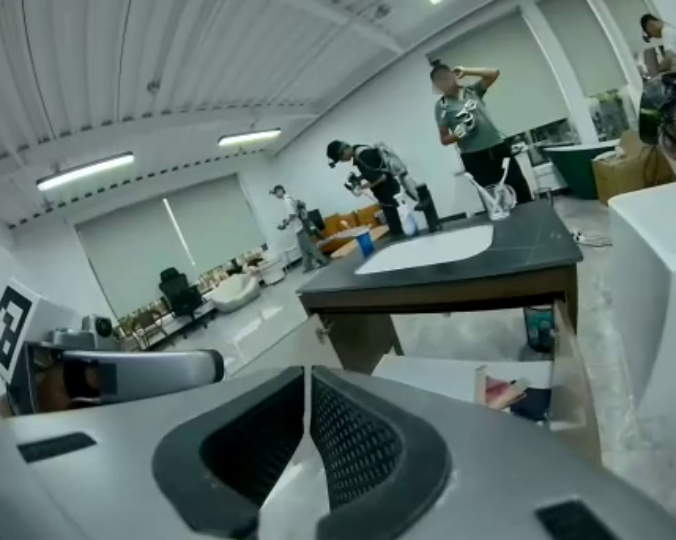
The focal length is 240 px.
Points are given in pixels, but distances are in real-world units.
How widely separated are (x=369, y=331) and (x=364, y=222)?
356.7cm

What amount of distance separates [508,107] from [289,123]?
12.850 feet

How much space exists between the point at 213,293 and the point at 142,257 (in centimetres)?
149.4

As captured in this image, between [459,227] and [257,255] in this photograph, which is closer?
[459,227]

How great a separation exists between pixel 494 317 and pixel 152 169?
499.4 cm

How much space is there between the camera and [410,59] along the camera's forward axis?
2895mm

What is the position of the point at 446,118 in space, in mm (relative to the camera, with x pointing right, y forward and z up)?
(977, 1782, 1286)

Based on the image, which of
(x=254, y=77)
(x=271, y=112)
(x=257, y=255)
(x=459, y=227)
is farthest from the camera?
(x=257, y=255)

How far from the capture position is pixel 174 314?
349.9 centimetres

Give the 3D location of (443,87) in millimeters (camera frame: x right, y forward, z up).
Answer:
(949, 1659, 1532)

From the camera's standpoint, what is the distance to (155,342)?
10.494ft

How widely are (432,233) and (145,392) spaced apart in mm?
916

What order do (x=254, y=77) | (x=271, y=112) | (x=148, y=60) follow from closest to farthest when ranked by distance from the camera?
1. (x=148, y=60)
2. (x=254, y=77)
3. (x=271, y=112)

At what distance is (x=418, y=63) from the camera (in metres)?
2.890

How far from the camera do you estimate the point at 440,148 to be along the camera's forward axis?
337.2 centimetres

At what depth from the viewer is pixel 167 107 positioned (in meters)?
2.014

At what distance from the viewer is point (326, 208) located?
5109 mm

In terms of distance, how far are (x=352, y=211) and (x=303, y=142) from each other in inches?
72.22

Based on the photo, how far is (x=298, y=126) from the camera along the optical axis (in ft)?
14.388

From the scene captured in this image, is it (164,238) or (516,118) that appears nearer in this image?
(516,118)

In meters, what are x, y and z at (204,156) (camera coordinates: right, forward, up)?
(-2.595, 3.918, 2.222)

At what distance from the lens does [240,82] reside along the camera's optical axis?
230.1cm
